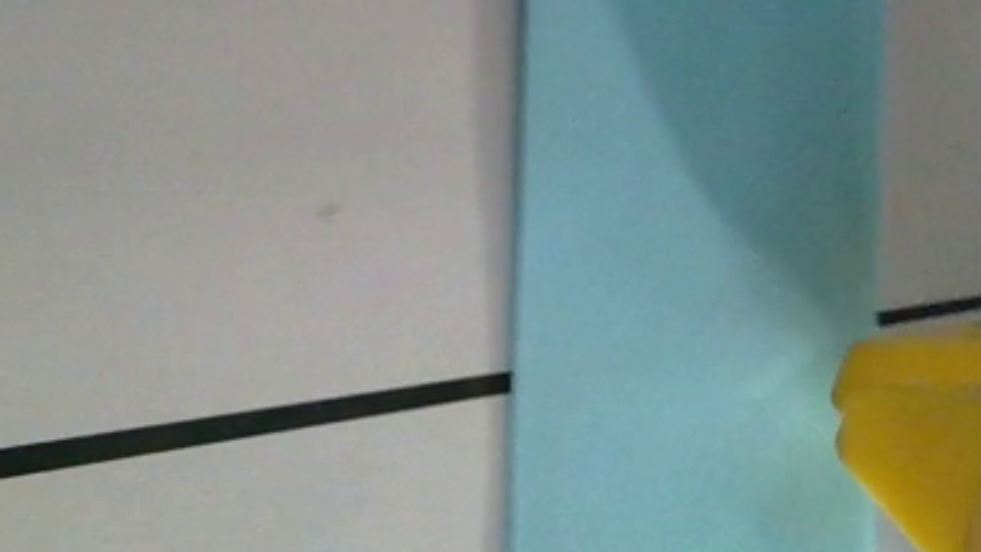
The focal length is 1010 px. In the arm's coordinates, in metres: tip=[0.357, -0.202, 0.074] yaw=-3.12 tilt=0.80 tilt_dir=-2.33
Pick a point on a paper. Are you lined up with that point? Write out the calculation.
Paper: pixel (702, 214)
Going straight down, the gripper lands at: (211, 406)
Gap right in the picture ≈ 0.104 m
Gap up in the picture ≈ 0.028 m
Picture right, in the arm's axes = (cos(yaw), sin(yaw)) = (cos(-3.12), sin(-3.12)) = (-1.000, -0.022)
Picture up, in the arm's axes = (-sin(yaw), cos(yaw)) = (0.022, -1.000)
Move = gap right * picture right + gap up * picture up = 0.104 * (-1.000, -0.022) + 0.028 * (0.022, -1.000) = (-0.103, -0.030) m
New position = tip + move = (0.357, -0.202) + (-0.103, -0.030) = (0.254, -0.232) m
Distance to move = sqrt((-0.103)^2 + (-0.030)^2) = 0.107 m
Lined up (within 0.02 m)? 0.107 >= 0.02, so no
